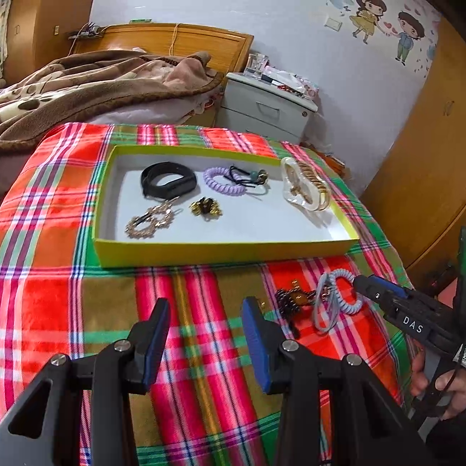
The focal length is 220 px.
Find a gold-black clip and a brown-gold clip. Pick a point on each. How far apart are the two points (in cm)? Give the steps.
Gold-black clip: at (205, 207), depth ≈ 21.5 cm
Brown-gold clip: at (291, 301), depth ≈ 15.7 cm
Offset across the image ≈ 10.4 cm
Depth offset = 21.5 - 15.7 = 5.8 cm
Total distance = √(offset across the image² + depth offset²) = √(10.4² + 5.8²) = 11.9 cm
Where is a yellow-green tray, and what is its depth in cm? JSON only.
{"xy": [226, 251], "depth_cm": 17.4}
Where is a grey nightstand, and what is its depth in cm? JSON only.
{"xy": [265, 107], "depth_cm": 76.0}
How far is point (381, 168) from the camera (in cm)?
101.0
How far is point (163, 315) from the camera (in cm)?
10.2
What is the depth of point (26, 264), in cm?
14.2
